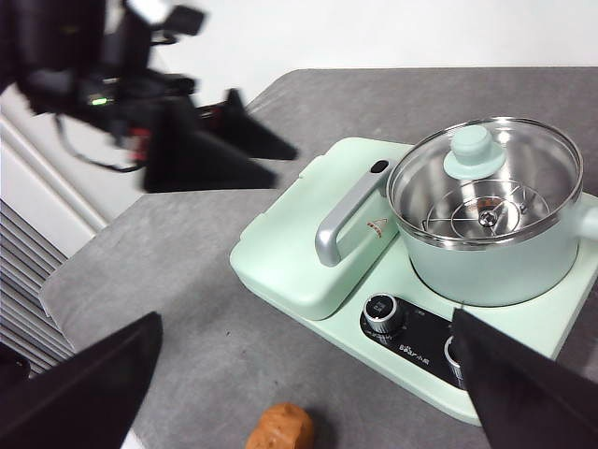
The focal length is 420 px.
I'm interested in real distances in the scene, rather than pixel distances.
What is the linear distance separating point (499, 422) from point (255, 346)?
0.446 m

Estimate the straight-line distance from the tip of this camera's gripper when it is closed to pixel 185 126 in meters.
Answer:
0.201

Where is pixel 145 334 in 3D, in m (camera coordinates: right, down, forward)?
(-0.042, 0.029, 0.110)

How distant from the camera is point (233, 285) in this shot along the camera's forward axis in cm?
61.0

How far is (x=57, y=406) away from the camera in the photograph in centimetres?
7.9

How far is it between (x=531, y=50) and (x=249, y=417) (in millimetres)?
688

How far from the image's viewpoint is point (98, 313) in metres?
0.688

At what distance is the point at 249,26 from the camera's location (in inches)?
43.29

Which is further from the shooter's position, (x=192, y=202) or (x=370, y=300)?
(x=192, y=202)

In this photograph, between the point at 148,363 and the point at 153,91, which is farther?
the point at 153,91

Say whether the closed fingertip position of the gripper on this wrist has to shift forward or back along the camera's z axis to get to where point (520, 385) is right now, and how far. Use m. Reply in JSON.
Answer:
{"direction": "back", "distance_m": 0.035}

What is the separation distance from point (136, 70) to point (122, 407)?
26.0cm

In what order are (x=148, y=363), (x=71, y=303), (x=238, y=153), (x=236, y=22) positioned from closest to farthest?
(x=148, y=363)
(x=238, y=153)
(x=71, y=303)
(x=236, y=22)

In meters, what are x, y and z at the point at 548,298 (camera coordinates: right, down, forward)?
(0.206, 0.065, 0.360)

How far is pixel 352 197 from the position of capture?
0.445m

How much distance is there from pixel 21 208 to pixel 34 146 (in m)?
0.201

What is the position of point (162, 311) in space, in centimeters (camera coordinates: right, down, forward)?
(-21.6, 13.3, 63.1)

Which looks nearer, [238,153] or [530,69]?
[238,153]

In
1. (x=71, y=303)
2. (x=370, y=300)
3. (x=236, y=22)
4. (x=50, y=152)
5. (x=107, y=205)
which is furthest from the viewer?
(x=107, y=205)

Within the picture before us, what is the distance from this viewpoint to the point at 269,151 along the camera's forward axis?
0.375 metres

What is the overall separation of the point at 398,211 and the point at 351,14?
637 millimetres

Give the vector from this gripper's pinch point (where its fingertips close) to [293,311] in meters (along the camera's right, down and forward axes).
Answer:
(-0.015, 0.065, 0.330)

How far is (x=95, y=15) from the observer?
27.4 centimetres

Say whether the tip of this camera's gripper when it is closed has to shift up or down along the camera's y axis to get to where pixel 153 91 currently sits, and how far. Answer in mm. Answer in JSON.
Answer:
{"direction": "up", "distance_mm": 123}

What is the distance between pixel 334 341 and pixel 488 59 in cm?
59.2

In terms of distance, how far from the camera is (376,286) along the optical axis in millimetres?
442

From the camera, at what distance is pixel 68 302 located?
0.744 metres
